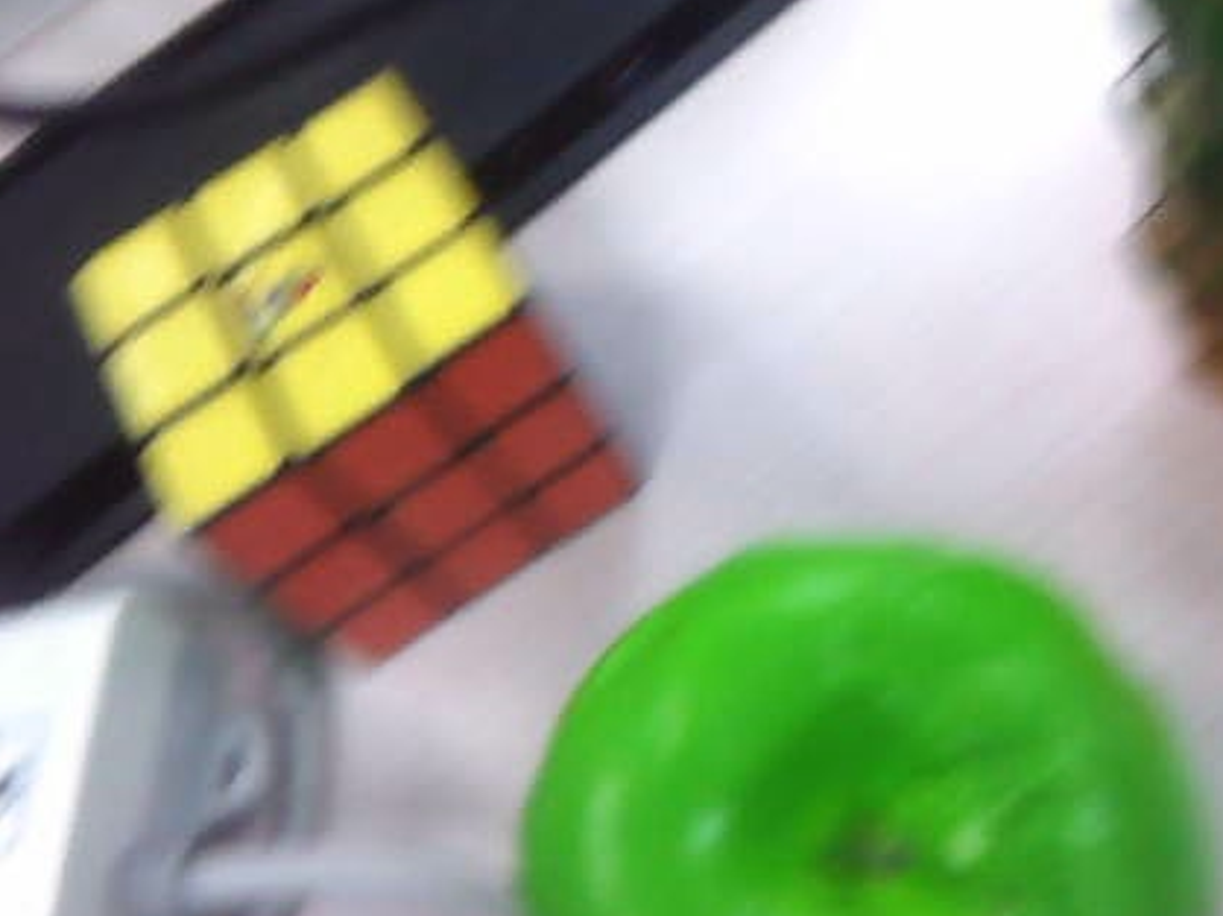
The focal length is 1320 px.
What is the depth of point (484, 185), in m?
0.27
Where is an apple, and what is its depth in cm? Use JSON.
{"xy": [867, 856], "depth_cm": 13.2}
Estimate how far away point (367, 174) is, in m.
0.20
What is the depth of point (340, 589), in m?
0.20
